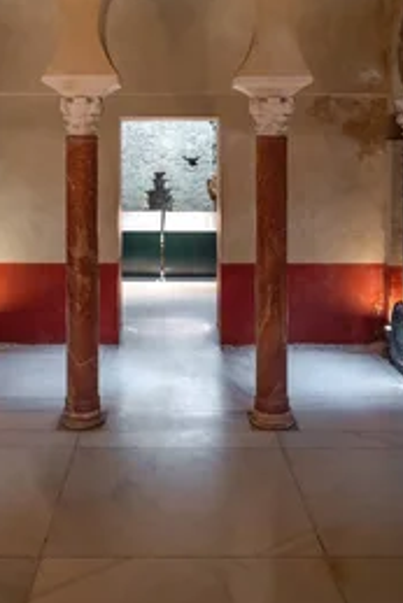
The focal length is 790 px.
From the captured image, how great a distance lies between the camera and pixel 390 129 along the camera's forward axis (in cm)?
1111

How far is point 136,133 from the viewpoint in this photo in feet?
64.7

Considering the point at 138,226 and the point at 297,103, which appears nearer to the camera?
the point at 297,103

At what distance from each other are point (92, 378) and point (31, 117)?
4576mm

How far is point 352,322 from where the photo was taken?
11458mm

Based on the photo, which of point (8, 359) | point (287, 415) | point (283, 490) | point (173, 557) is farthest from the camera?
point (8, 359)

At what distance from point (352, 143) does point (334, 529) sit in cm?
649

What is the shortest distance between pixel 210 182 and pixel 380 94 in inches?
331

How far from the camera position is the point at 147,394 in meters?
9.14

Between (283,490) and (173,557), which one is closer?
(173,557)

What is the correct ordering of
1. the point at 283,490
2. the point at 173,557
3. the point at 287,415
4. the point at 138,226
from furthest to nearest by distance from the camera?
the point at 138,226 → the point at 287,415 → the point at 283,490 → the point at 173,557

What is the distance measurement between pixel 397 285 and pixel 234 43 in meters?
4.03

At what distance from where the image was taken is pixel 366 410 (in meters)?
8.70

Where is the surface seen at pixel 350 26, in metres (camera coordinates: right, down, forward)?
(2.05, -3.76, 10.57)

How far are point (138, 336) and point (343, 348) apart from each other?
293cm

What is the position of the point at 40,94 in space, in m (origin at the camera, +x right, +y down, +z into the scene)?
(-2.25, -2.90, 10.75)

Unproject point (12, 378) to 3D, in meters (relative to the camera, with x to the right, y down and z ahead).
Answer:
(-2.28, 0.90, 9.74)

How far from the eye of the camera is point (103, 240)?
11.1 m

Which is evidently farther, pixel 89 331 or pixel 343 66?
pixel 343 66

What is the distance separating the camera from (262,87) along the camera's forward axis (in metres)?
7.19

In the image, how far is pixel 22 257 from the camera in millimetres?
11123

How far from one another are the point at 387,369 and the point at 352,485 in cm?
388

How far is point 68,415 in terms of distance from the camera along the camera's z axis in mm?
8000
